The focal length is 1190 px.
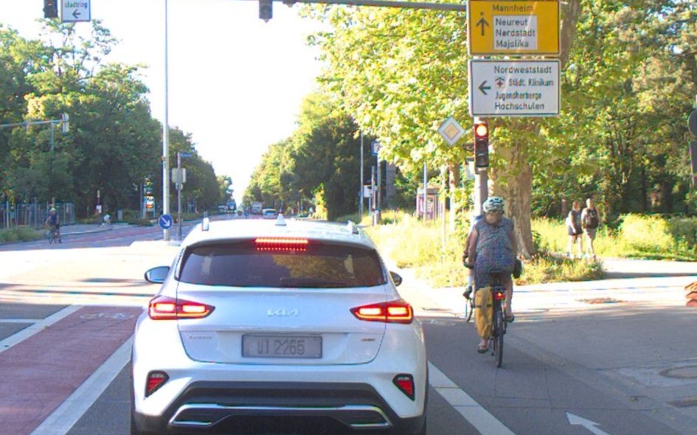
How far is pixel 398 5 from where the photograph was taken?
76.2 ft

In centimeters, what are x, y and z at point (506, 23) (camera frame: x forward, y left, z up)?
(2310, -304, 356)

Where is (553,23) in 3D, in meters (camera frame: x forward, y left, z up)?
(23.27, -3.97, 3.59)

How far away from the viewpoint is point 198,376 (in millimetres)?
6659

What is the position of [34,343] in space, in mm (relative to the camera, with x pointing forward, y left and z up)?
(13966, 3718, -1419)

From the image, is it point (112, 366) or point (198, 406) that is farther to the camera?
point (112, 366)

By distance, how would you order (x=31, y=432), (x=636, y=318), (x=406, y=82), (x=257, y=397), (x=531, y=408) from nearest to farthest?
1. (x=257, y=397)
2. (x=31, y=432)
3. (x=531, y=408)
4. (x=636, y=318)
5. (x=406, y=82)

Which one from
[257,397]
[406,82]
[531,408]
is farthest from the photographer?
[406,82]

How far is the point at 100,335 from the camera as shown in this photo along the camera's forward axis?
1489cm

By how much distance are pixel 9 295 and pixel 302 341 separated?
15716 millimetres

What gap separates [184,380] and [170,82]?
42.8m

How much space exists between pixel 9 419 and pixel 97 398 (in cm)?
128

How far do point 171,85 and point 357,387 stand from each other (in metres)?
43.0

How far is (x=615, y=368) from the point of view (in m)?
12.4

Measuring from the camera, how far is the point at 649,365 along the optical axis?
12.4m

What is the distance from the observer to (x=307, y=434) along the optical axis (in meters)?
6.67

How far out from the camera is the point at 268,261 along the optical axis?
22.6 feet

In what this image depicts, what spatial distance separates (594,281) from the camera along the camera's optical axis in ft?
81.4

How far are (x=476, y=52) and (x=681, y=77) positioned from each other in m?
57.5

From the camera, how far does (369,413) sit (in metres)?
6.74

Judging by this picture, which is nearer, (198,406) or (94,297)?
(198,406)

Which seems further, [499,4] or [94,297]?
[499,4]

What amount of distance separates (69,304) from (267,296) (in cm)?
1352
